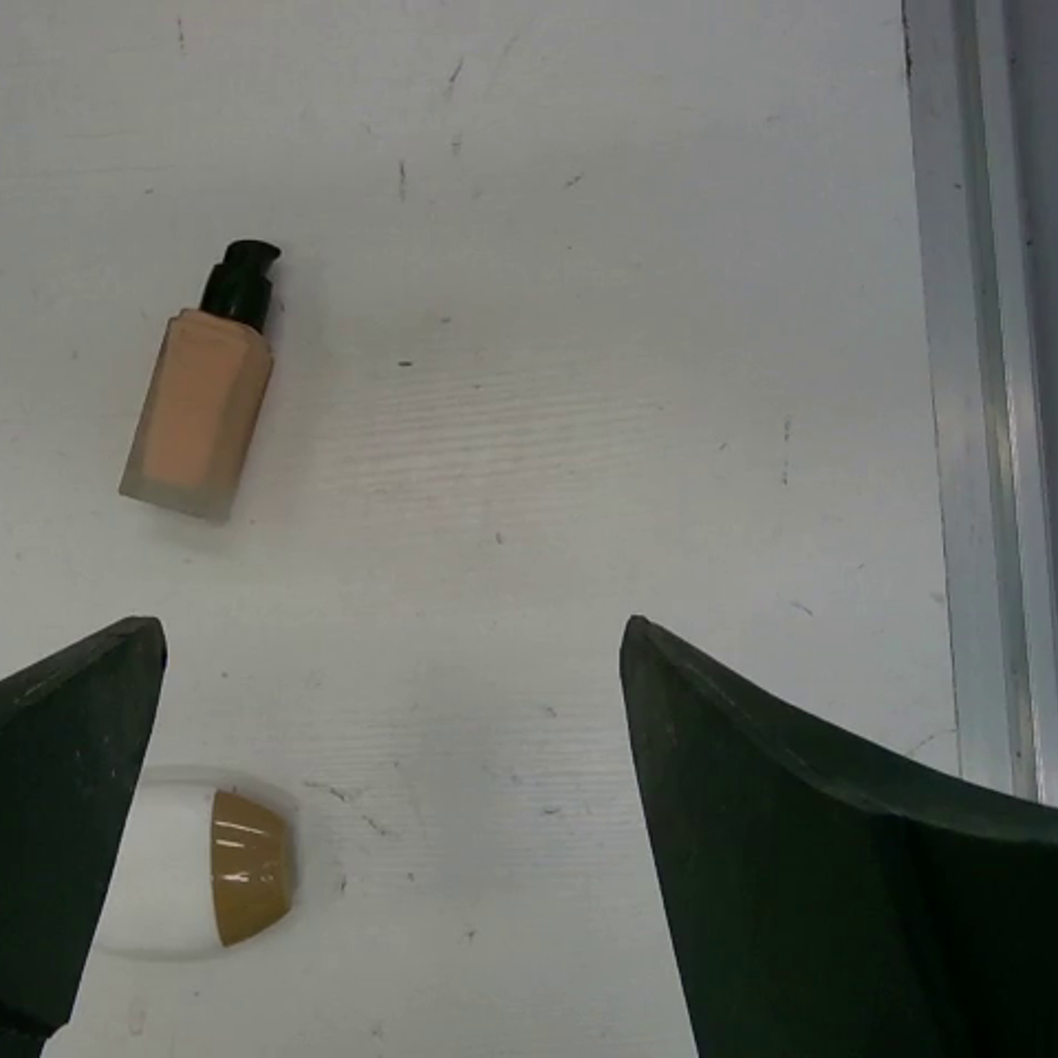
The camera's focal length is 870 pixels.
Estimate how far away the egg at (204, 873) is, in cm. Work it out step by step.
Real span ≈ 6.3 cm
Edges: (184, 954), (225, 790)
Apparent span = √((225 − 184)² + (954 − 790)²) = 169 px
Distance = focal length × real span / apparent span = 870 × 6.3 / 169 = 32.4 cm
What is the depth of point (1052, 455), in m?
0.320
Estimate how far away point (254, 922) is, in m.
0.305
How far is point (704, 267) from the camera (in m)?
0.316
